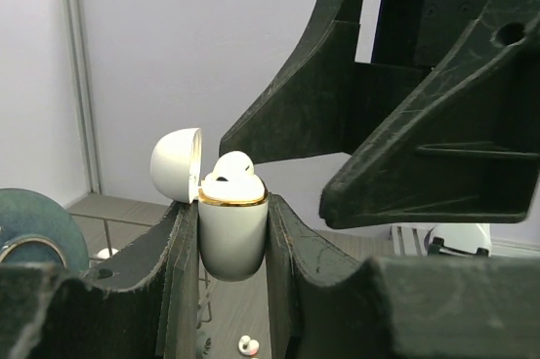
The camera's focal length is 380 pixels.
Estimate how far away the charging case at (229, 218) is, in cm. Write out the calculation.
Physical size ≈ 5.0 cm
Edges: (176, 131), (259, 266)
Size in pixels = √((259 − 176)² + (266 − 131)²) = 158 px
Distance = focal length × physical size / size in pixels = 380 × 5.0 / 158 = 12.0 cm
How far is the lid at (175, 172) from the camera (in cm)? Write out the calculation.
Physical size ≈ 2.1 cm
Edges: (174, 199), (177, 130)
Size in pixels = √((177 − 174)² + (199 − 130)²) = 69 px
Distance = focal length × physical size / size in pixels = 380 × 2.1 / 69 = 11.6 cm
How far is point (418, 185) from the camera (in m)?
0.12
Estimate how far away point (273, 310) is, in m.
0.10
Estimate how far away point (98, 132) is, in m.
0.94
